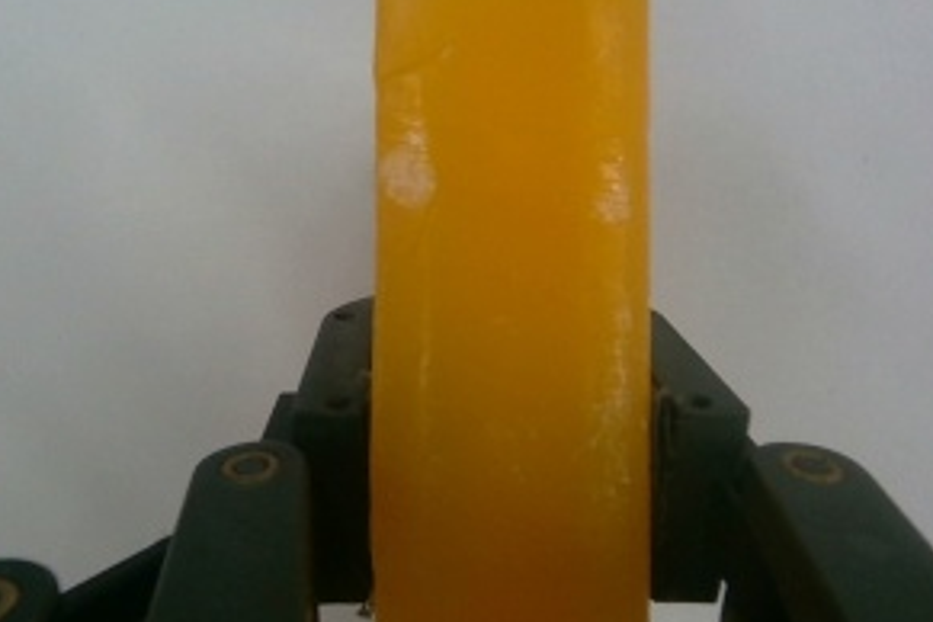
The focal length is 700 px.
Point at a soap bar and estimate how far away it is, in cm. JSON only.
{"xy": [511, 370], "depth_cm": 7.2}
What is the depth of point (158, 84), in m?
0.170
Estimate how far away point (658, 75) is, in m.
0.171
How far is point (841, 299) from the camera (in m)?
0.168
